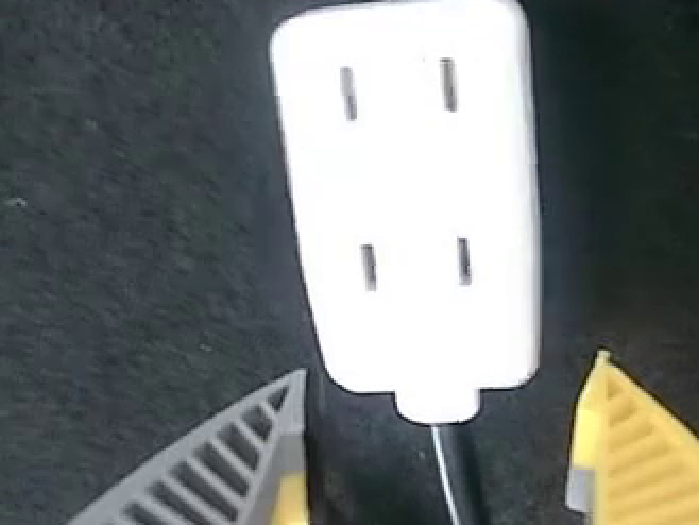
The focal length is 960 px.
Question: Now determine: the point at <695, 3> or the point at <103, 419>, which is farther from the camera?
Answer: The point at <103, 419>.

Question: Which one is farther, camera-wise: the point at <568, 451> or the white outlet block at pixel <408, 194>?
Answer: The point at <568, 451>.

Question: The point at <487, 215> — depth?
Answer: 117 mm.

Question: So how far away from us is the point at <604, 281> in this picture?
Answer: 136 mm.

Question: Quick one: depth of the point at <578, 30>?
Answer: 130 mm.

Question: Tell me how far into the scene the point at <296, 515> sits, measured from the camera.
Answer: 114 mm.

